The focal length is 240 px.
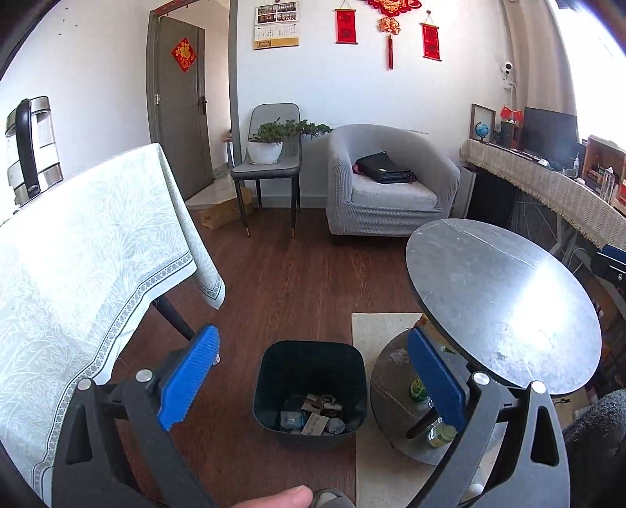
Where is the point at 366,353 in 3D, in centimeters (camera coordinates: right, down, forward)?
(19.8, 33.7, 79.5)

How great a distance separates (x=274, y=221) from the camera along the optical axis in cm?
169.1

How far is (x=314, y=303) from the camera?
3.348 ft

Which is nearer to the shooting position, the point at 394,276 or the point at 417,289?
the point at 417,289

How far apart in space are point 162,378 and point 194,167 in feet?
8.83

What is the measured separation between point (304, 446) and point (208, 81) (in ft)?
10.46

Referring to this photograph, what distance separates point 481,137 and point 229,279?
6.532 ft

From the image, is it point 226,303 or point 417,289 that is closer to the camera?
point 417,289

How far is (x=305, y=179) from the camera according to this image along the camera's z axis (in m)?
1.73

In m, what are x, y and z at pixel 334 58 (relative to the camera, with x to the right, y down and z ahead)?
(0.160, -1.369, 1.216)

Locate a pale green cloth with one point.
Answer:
[78,254]

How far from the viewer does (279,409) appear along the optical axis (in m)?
0.60

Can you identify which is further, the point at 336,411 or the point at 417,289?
the point at 336,411

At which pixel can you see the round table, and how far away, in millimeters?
(505, 297), 286 millimeters

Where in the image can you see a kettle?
(31, 149)

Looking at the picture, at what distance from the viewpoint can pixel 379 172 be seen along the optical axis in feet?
4.13

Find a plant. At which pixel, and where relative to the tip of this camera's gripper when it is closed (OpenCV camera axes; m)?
(270,156), offset (-0.243, -0.649, 1.215)

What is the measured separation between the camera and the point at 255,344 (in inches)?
32.91

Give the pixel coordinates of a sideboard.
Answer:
(548, 192)

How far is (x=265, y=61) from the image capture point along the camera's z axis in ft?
4.09

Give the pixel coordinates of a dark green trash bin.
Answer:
(309, 362)

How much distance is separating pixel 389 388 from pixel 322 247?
3.109 feet

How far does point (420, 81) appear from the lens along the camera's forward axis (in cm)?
122.9
